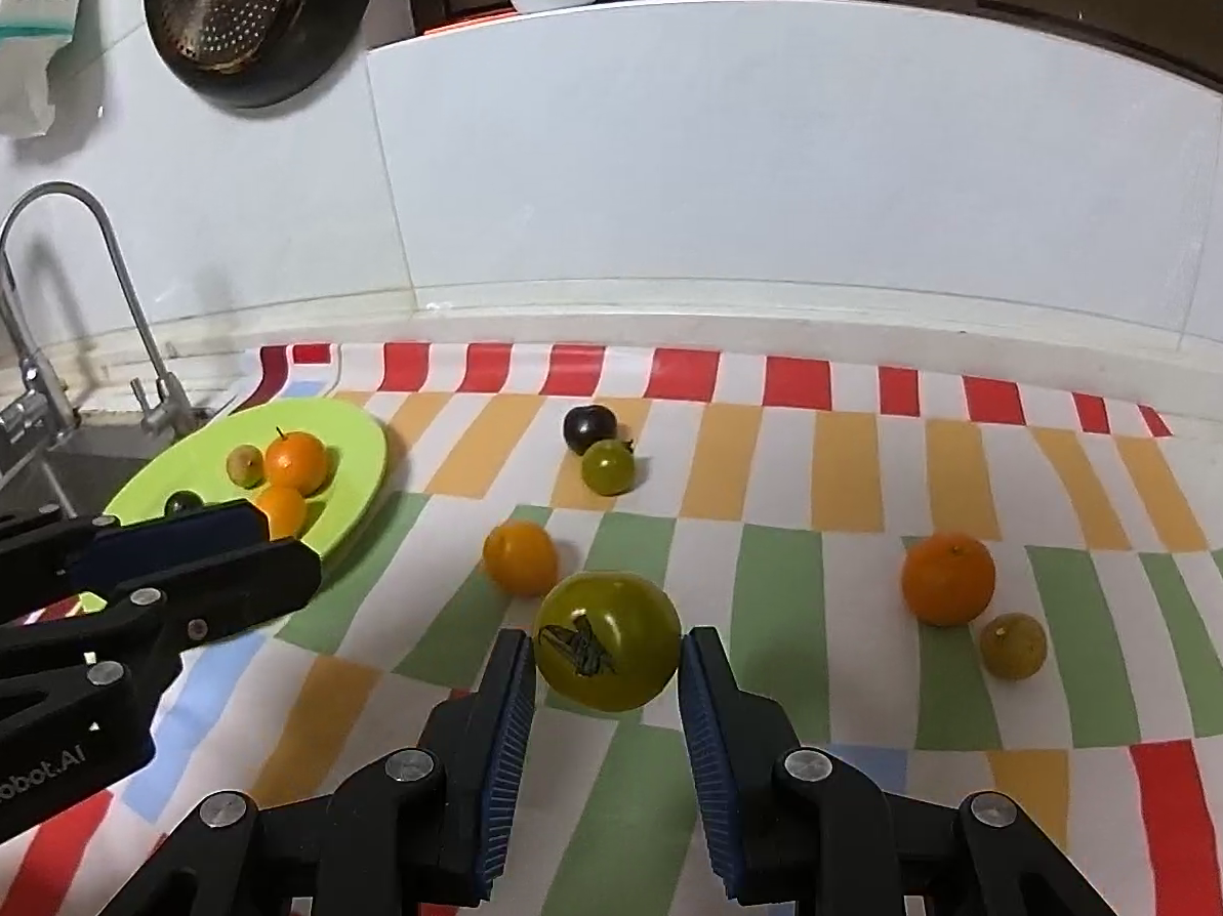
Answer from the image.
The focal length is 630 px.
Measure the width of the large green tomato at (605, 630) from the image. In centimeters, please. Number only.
2.8

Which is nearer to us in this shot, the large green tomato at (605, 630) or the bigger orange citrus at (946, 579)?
large green tomato

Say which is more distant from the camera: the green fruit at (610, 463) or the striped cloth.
green fruit

